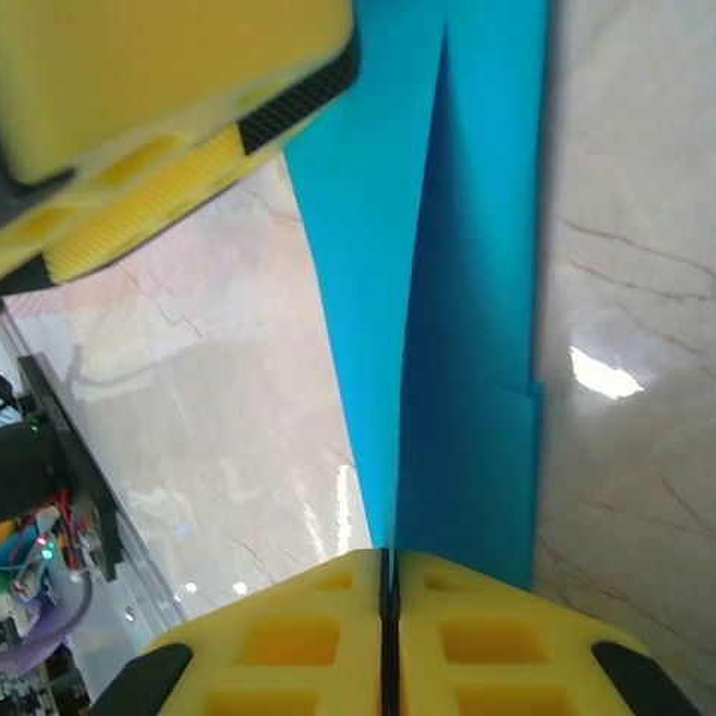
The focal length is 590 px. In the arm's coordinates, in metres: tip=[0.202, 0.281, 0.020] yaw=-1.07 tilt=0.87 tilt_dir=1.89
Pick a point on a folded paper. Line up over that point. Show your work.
Folded paper: pixel (418, 299)
Spot straight below the gripper: (446, 548)
Offset right in the image ≈ -0.004 m
Offset up in the image ≈ 0.043 m
Image right, in the arm's axes = (cos(yaw), sin(yaw)) = (cos(-1.07), sin(-1.07)) = (0.480, -0.877)
Image up, in the arm's axes = (-sin(yaw), cos(yaw)) = (0.877, 0.480)
Move = offset right × image right + offset up × image up = -0.004 × (0.480, -0.877) + 0.043 × (0.877, 0.480) = (0.036, 0.024) m
Target = tip + move = (0.202, 0.281) + (0.036, 0.024) = (0.238, 0.305) m
Distance to move = √(0.036² + 0.024²) = 0.043 m
Lined up already (within 0.02 m)? 0.043 ≥ 0.02, so no
